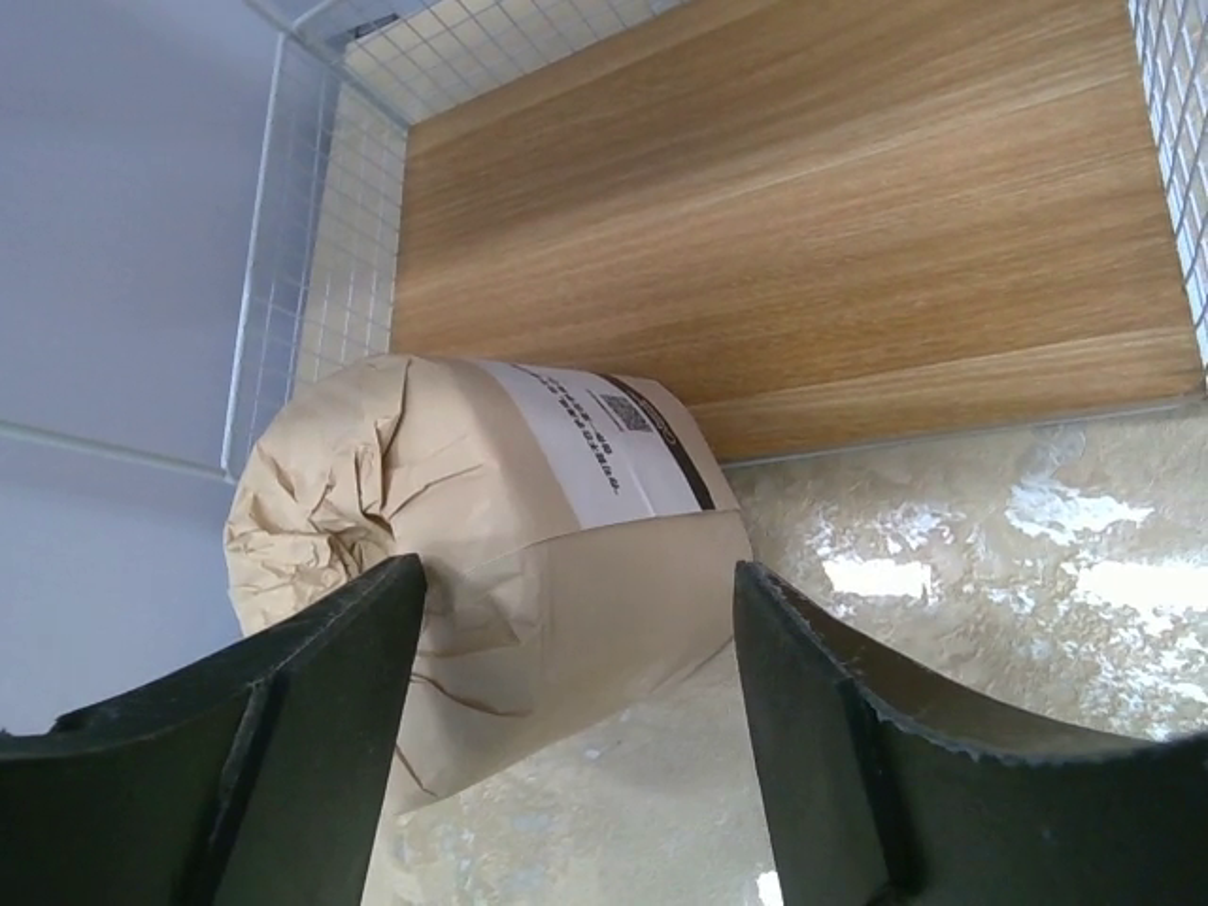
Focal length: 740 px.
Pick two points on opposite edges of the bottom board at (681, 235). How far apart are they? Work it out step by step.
Real size ≈ 28.8 cm
Edge pixels: (399, 275), (1158, 169)
Apparent size = √((1158 - 399)² + (275 - 169)²) = 766 px
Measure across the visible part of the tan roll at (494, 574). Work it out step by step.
Real size ≈ 9.6 cm
Edge pixels: (386, 358), (573, 731)
Apparent size = √((573 - 386)² + (731 - 358)²) = 417 px
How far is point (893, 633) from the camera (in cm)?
21.9
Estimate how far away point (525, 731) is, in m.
0.157
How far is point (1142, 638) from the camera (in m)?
0.189
